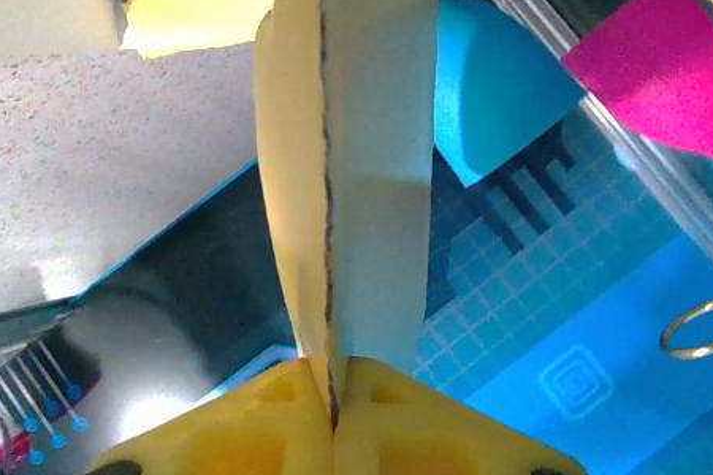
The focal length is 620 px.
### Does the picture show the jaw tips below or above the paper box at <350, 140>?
below

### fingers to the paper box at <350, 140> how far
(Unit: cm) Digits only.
4.3

